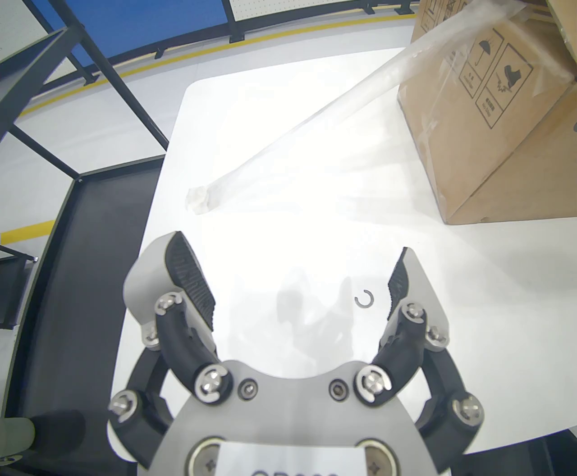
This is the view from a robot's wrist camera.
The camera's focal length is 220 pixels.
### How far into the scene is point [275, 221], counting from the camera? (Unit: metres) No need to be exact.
Roughly 0.27 metres.

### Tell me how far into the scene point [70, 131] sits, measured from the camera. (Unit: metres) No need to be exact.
Roughly 1.53 metres.

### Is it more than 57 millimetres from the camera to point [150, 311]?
Yes.

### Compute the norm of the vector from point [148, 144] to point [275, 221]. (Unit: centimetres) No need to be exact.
Roughly 152 centimetres.

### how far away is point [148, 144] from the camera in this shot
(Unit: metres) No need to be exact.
Roughly 1.34 metres.

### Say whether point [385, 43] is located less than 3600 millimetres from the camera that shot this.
Yes.

